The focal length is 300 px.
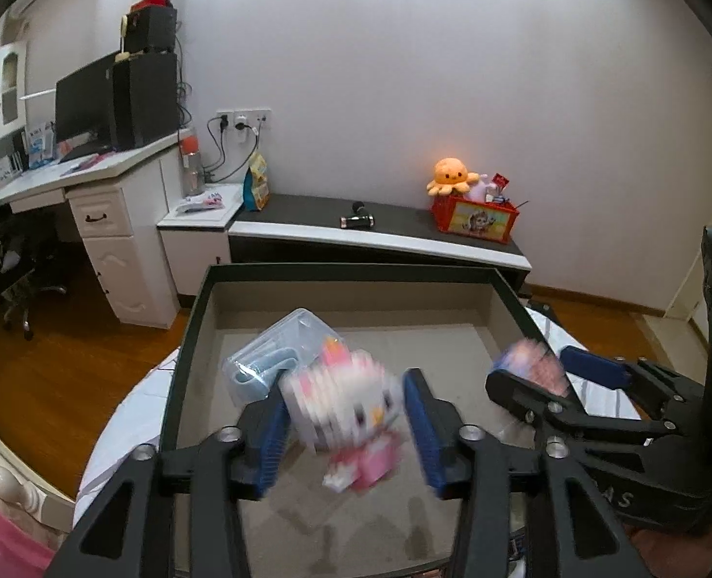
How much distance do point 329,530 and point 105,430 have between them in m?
0.188

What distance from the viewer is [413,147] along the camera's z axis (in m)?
1.142

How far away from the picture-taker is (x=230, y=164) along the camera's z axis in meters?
1.155

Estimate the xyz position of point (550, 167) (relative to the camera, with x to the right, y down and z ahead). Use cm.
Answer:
(94.0, -59.2, 113.5)

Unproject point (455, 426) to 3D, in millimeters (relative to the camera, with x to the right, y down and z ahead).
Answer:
(30, 40, 78)

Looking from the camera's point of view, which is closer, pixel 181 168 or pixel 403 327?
pixel 403 327

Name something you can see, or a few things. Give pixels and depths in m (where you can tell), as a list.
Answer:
- dark-rimmed open box (196, 316): 0.200 m
- clear plastic case (276, 354)

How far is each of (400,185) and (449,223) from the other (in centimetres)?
28.5

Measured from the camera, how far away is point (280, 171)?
1204mm

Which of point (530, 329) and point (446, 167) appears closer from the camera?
point (530, 329)

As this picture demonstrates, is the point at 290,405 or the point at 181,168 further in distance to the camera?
the point at 181,168

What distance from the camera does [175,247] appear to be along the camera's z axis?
99.1 centimetres

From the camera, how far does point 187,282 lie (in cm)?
111.3

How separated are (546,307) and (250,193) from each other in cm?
164.9

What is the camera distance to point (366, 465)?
8.9 cm

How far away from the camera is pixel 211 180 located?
1189 mm

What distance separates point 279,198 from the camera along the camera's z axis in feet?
4.003

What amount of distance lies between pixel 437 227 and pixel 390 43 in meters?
0.787
